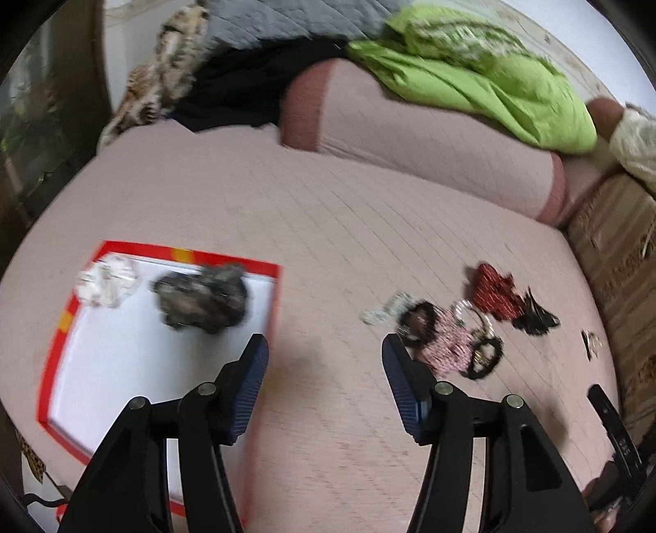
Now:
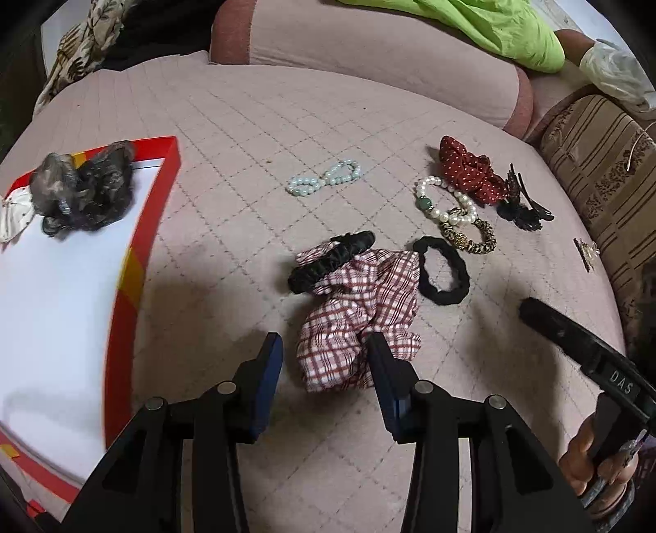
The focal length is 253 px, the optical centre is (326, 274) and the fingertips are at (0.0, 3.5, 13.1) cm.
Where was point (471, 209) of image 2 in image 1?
[489, 329]
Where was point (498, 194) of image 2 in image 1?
[514, 312]
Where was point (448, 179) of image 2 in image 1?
[477, 303]
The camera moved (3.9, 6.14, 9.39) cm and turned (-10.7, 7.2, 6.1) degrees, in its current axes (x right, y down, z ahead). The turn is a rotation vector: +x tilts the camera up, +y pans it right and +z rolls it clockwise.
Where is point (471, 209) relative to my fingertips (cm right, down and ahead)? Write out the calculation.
Match in image 1: (489, 329)
Lens distortion: too large to triangulate
Depth ≈ 21.9 cm
Right of the camera ≈ 14.6 cm
Down from the camera ≈ -6.5 cm
From the fingertips = (right, down, depth) − fingertips = (14.6, -6.5, 21.9) − (0.0, 3.5, 13.1) = (14.6, -10.0, 8.8) cm
Between the fingers? no
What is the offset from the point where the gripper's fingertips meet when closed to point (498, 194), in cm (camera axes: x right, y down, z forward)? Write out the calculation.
Match in image 1: (514, 312)
Lens distortion: too large to triangulate
Depth ≈ 22.9 cm
Right of the camera ≈ 19.7 cm
Down from the camera ≈ -9.0 cm
From the fingertips = (right, down, depth) − fingertips = (19.7, -9.0, 22.9) − (0.0, 3.5, 13.1) = (19.7, -12.5, 9.8) cm
Between the fingers? no
